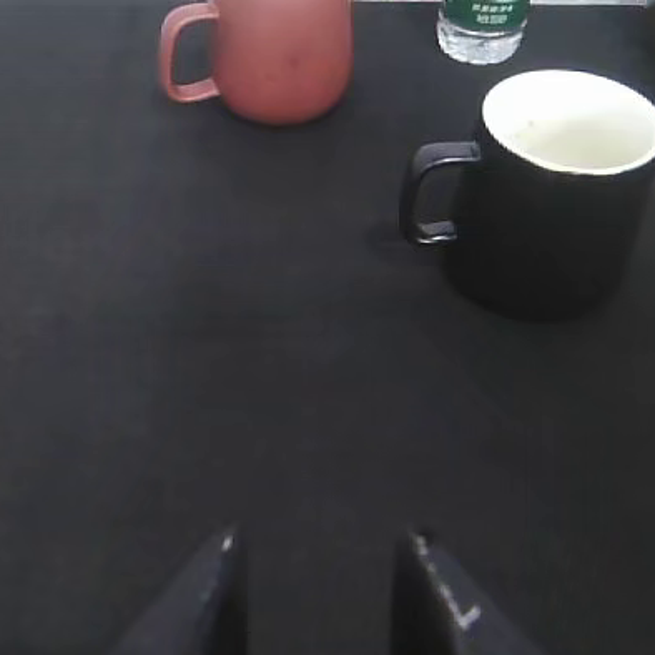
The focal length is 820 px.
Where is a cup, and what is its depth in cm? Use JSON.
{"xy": [531, 248], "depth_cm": 36.3}
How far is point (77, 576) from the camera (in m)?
0.298
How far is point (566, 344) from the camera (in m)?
0.380
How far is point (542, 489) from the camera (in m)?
0.326
